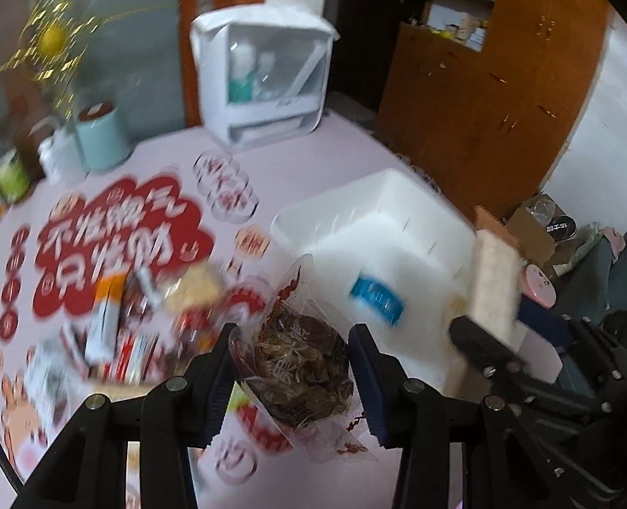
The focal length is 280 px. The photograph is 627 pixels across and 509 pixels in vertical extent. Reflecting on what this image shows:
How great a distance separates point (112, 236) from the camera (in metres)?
0.370

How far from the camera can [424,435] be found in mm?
54

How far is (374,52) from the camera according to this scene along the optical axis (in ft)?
7.536

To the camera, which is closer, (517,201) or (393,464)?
(393,464)

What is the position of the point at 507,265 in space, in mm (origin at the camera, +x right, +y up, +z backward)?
(120, -6, -145)

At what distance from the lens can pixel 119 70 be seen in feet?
1.373

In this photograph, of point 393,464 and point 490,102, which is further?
point 490,102

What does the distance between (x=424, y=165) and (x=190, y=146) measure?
1.825 meters

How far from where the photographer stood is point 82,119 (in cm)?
37.4

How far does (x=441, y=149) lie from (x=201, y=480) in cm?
210.2

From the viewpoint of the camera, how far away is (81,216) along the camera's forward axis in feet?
1.262

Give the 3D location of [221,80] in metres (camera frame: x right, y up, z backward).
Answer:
(-0.156, 0.312, -0.415)

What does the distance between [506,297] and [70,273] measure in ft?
1.691

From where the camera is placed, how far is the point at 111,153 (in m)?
0.452

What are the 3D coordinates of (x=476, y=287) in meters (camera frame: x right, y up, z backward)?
(0.096, -0.019, -0.146)

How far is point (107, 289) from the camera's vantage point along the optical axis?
0.287 metres

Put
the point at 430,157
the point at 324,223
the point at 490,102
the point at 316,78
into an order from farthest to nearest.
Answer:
the point at 430,157
the point at 490,102
the point at 316,78
the point at 324,223

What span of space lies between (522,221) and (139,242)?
163.6cm

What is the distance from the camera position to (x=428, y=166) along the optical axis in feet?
6.256

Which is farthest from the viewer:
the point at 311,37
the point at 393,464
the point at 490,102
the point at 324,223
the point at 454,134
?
the point at 454,134

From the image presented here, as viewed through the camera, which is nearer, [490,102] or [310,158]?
[310,158]

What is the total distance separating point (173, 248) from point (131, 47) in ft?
1.599
